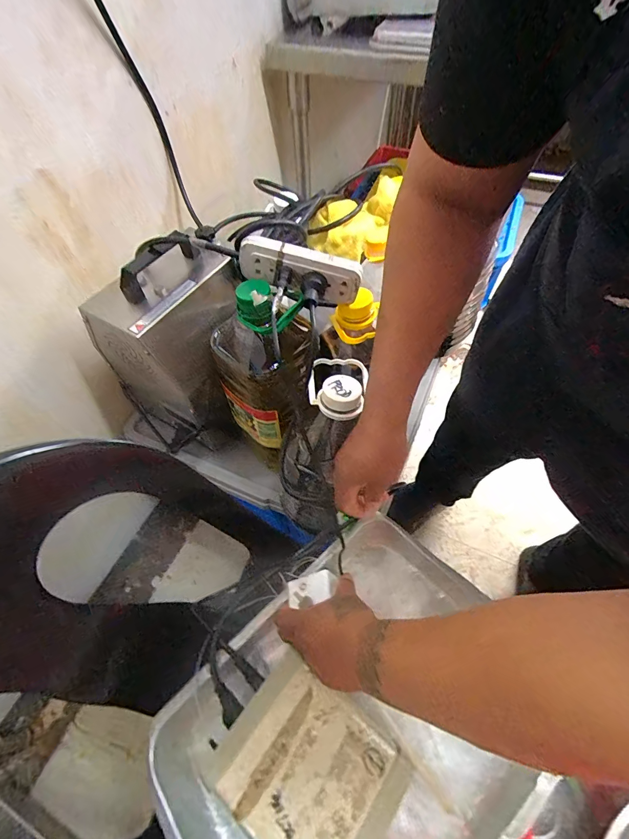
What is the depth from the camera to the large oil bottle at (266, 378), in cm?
53.5
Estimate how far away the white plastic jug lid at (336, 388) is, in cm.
47.0
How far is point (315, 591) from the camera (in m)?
0.436
